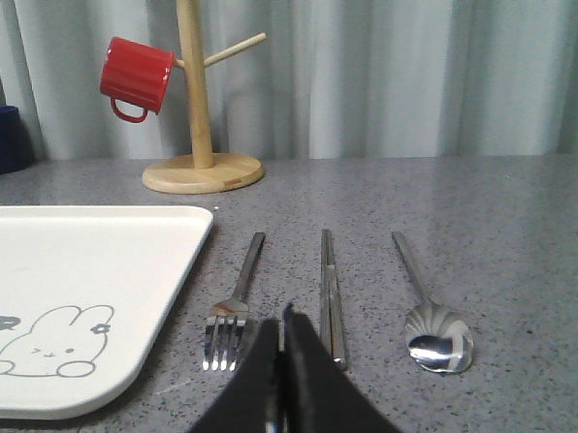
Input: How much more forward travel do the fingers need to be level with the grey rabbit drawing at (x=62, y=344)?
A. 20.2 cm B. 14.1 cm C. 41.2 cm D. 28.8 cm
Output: B
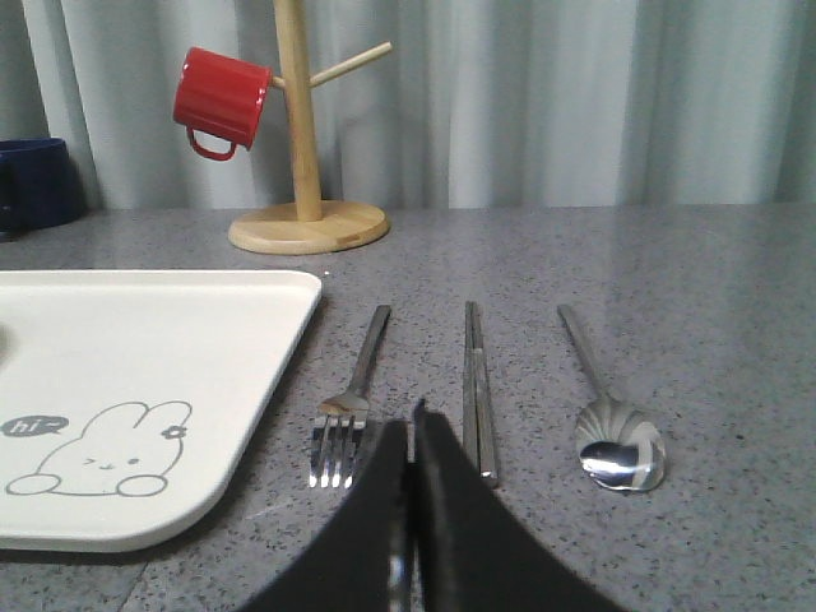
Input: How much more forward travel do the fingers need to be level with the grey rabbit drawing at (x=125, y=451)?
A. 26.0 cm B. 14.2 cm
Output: B
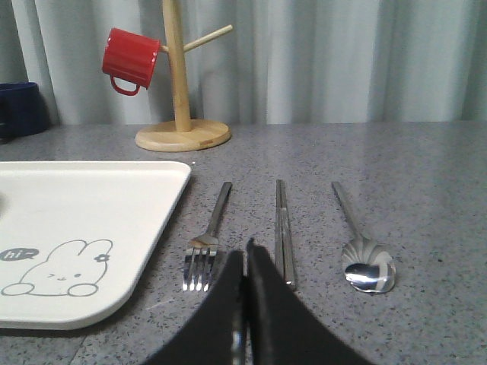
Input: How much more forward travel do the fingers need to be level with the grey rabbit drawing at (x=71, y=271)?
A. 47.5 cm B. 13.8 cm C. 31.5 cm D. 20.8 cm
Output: B
